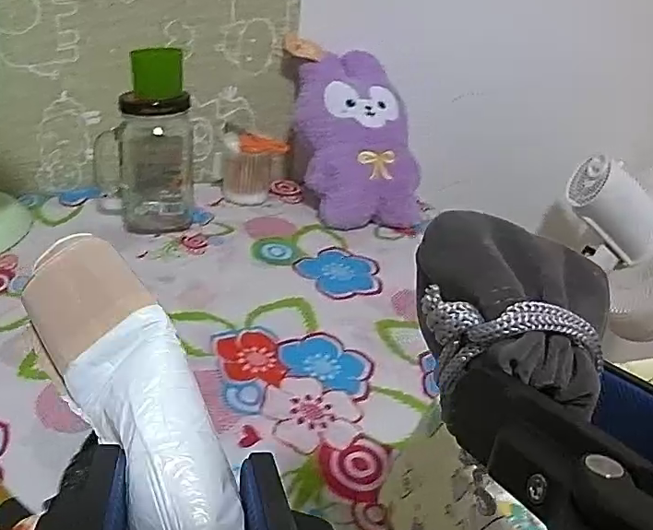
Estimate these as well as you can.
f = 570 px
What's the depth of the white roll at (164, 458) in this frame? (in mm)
105 mm
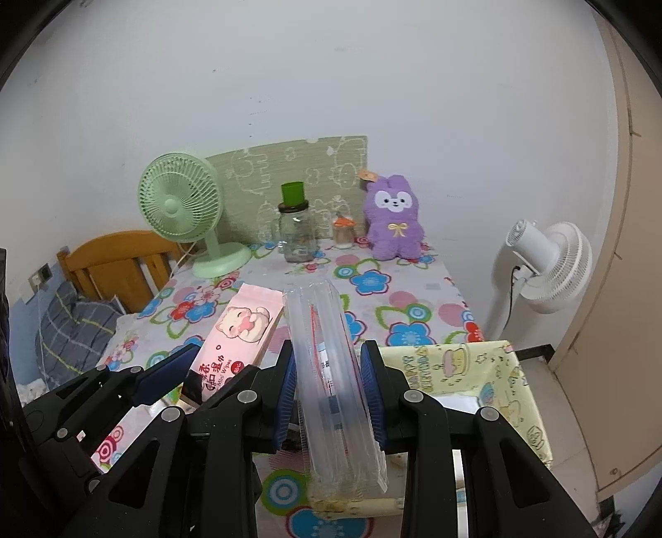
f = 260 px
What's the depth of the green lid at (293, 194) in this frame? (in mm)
538 mm
